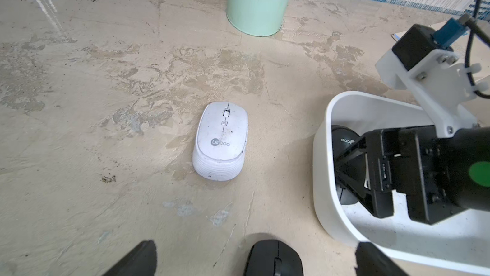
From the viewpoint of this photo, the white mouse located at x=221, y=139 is 22.5 cm away.
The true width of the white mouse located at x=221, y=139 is 5.4 cm.
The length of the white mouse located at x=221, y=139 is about 9.2 cm.
